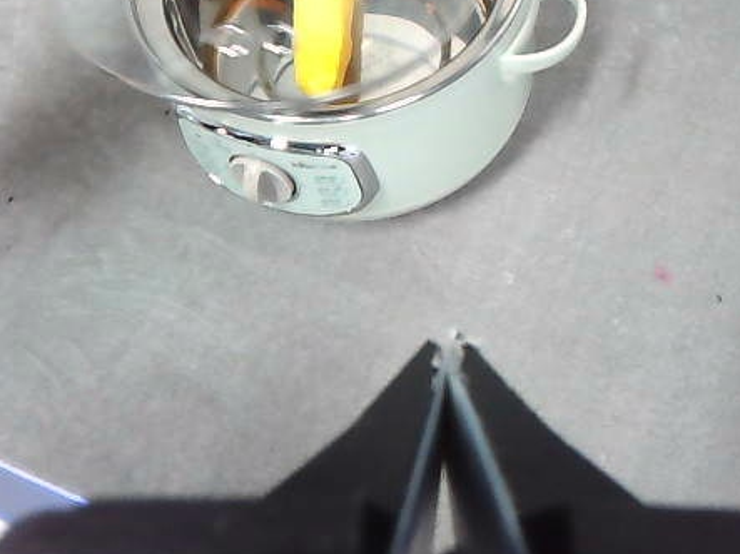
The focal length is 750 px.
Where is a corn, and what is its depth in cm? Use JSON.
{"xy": [326, 10], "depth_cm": 47.3}
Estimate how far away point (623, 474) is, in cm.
43.3
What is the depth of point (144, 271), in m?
0.505
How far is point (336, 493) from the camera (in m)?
0.080
